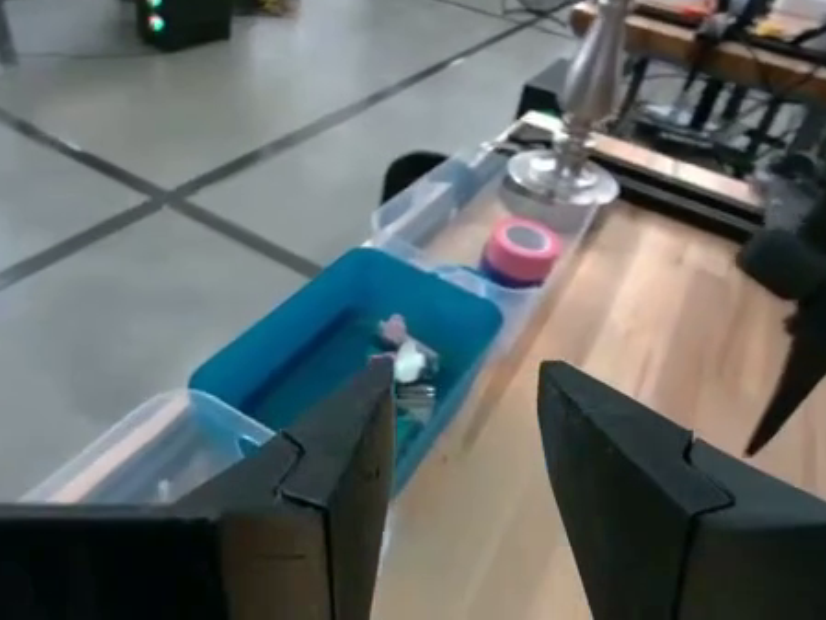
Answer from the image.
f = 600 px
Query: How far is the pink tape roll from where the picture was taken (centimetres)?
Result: 52.6
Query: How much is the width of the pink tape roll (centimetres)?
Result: 5.9
